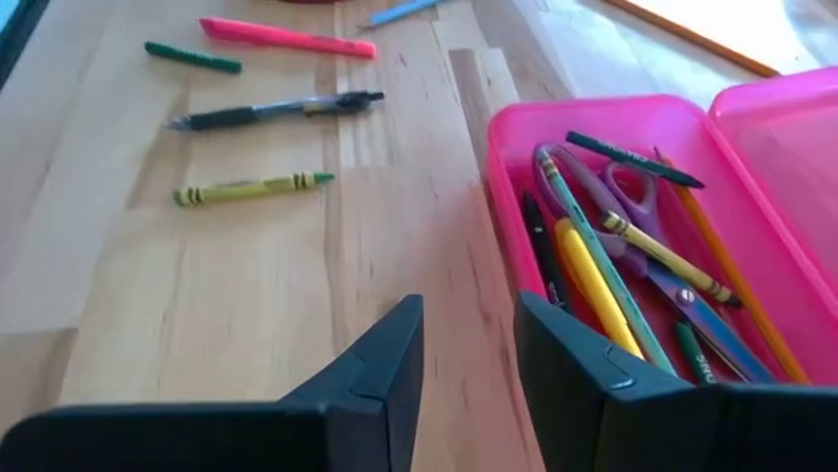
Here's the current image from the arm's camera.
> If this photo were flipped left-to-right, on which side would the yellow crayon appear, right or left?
right
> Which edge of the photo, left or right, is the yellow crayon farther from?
right
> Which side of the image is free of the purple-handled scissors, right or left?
left
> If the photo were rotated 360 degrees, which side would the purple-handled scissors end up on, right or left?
right
